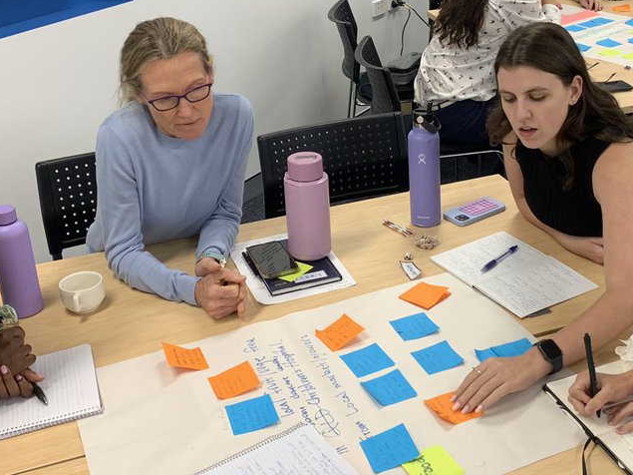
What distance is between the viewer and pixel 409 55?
455cm

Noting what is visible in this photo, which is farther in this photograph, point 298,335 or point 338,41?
point 338,41

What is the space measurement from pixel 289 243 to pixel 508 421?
76cm

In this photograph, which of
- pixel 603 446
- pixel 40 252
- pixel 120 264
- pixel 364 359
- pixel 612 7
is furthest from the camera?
pixel 612 7

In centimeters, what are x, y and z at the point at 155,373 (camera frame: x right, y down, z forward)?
(-31, 26, 169)

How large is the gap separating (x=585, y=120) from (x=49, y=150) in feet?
6.57

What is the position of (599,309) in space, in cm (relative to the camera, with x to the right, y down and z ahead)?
(56, 14, 164)

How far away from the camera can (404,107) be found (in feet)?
12.9

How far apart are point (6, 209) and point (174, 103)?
0.44m

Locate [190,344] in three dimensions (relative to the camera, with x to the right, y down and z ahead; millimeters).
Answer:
(-251, 215, 1767)

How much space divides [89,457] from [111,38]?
6.96 feet

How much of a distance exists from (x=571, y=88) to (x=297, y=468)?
3.47 ft

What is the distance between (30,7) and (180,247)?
4.71 feet

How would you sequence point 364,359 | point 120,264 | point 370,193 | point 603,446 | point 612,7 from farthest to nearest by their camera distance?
point 612,7 → point 370,193 → point 120,264 → point 364,359 → point 603,446

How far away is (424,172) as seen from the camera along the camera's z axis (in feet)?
6.82

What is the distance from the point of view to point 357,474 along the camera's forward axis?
1384 millimetres

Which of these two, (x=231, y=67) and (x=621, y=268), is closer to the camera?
(x=621, y=268)

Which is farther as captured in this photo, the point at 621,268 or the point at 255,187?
the point at 255,187

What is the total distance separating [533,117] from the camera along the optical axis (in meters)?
1.90

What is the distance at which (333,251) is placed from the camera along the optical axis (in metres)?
2.07

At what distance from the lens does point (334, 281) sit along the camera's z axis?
6.35 feet

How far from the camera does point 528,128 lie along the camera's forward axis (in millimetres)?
1923

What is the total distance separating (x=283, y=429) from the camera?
1510 mm
